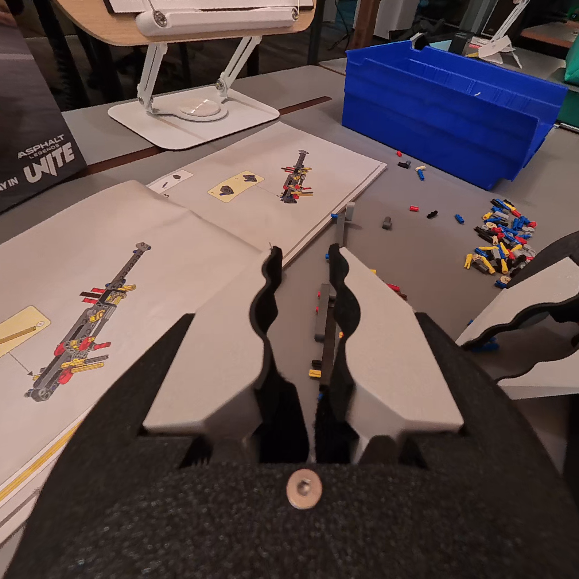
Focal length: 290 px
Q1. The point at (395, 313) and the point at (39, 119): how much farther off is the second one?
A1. 7.9 in.

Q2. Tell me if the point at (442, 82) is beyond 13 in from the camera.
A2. Yes.

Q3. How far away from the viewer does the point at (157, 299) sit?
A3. 9.3 in.

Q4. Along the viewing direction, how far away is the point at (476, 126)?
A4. 14.1 in.

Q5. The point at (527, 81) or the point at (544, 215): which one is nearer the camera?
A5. The point at (544, 215).

